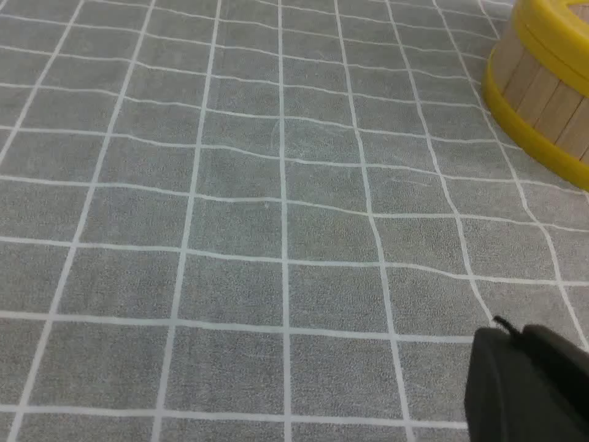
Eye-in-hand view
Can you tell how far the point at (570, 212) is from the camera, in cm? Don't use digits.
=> thirty-three centimetres
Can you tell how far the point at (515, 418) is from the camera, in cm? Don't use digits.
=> nine centimetres
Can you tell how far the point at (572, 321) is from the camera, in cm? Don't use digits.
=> twenty-seven centimetres
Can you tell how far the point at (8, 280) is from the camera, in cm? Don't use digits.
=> twenty-three centimetres
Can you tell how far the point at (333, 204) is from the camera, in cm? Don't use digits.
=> thirty centimetres
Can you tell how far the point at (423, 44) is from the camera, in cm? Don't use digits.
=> forty-five centimetres
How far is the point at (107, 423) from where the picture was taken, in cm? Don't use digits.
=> nineteen centimetres
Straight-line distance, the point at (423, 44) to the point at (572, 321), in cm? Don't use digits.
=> twenty-six centimetres
